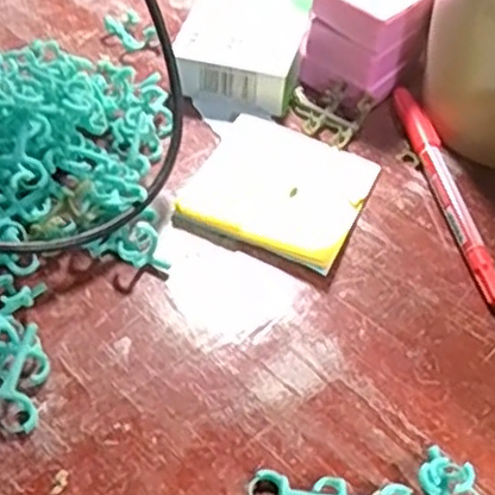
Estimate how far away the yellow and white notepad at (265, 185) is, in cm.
35.9
